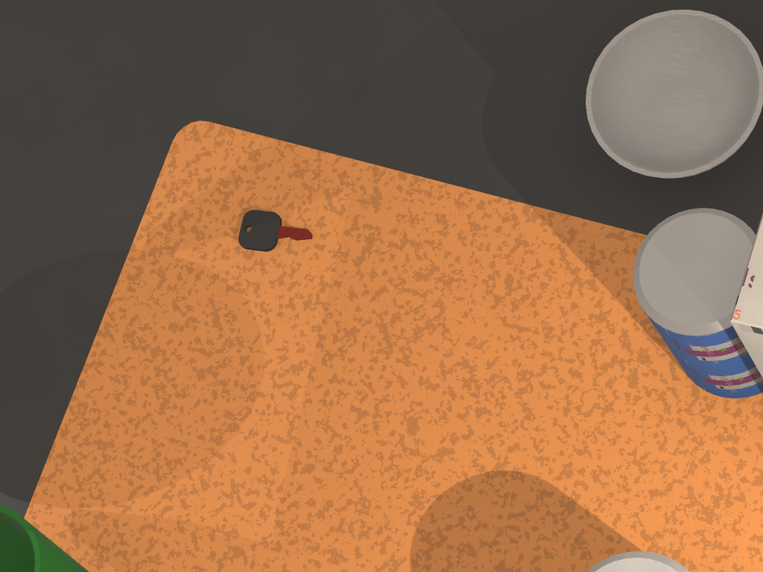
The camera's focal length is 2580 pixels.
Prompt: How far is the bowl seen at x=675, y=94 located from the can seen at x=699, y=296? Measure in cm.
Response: 20

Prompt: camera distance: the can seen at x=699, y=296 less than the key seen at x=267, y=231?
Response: yes

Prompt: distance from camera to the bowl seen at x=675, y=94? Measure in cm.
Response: 142

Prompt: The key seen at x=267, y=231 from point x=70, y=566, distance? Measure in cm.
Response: 23

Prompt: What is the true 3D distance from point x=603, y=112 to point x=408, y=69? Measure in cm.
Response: 13

